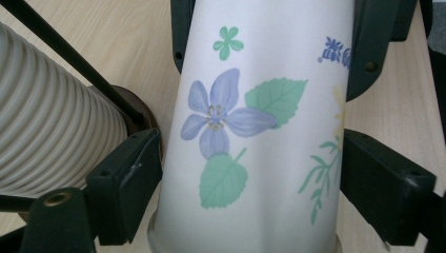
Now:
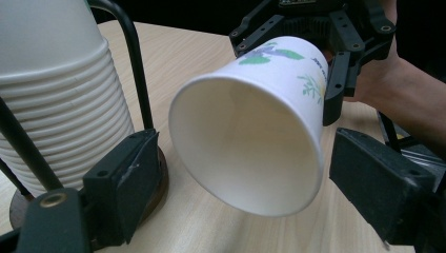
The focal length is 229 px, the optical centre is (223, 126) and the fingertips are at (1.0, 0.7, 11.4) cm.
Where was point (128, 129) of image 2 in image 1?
[78, 92]
